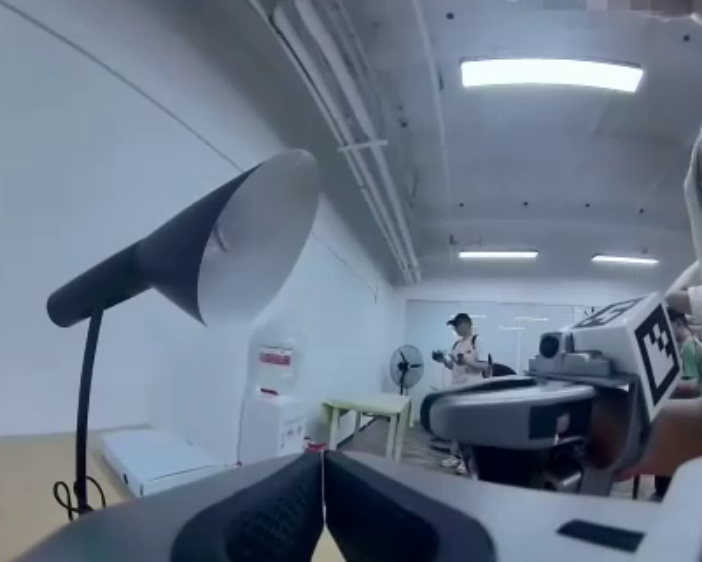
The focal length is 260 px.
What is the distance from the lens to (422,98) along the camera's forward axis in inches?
99.51

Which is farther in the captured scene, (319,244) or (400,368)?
(400,368)

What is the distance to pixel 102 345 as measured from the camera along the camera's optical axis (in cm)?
68.0

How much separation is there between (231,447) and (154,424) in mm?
555

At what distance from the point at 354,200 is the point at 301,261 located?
1546mm

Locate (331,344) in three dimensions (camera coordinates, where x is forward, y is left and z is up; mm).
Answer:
(2515, 182, -615)

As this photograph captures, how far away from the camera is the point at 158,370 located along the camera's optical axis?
889mm

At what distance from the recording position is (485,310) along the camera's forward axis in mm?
4553

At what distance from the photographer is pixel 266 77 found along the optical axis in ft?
5.41

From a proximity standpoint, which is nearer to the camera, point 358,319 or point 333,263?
point 333,263

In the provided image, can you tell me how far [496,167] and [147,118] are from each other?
3770 millimetres

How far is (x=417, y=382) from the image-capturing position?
4.34 metres

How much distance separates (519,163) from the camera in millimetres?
3116

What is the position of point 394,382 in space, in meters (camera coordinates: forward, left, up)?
(4.442, -0.803, -1.775)

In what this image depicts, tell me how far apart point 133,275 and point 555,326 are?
17.806ft

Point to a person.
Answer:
(459, 349)

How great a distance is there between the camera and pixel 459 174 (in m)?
3.58

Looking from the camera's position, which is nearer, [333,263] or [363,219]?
[333,263]
